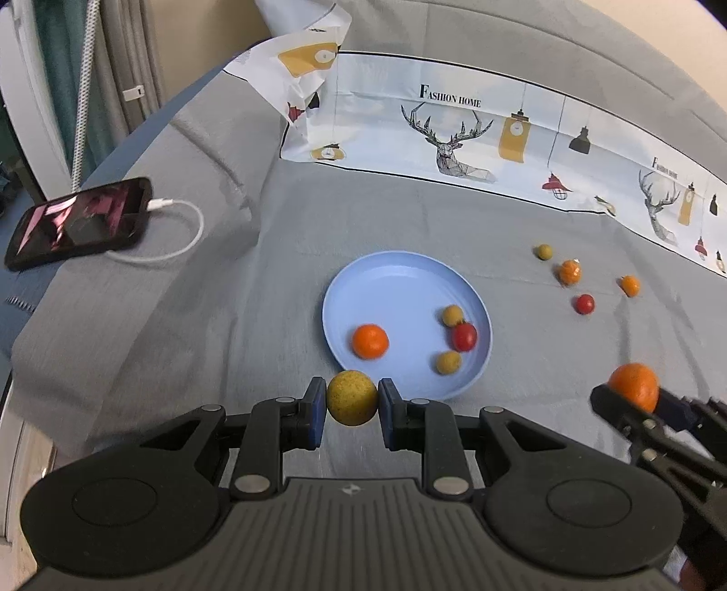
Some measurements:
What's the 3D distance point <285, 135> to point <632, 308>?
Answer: Roughly 0.661m in a straight line.
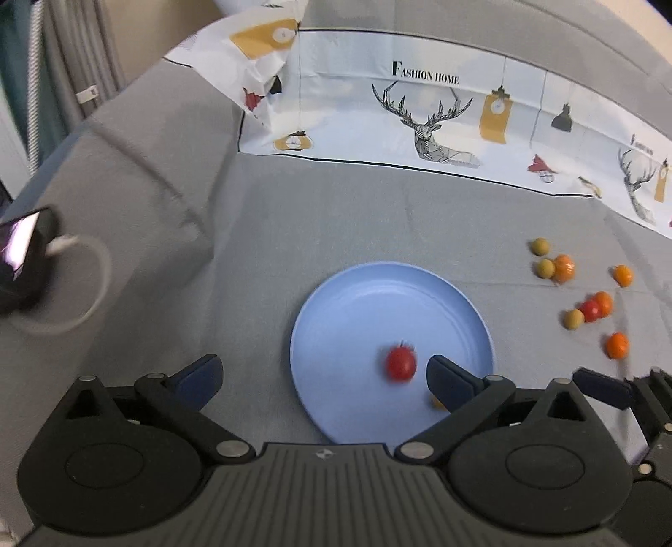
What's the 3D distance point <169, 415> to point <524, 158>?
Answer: Roughly 0.671m in a straight line.
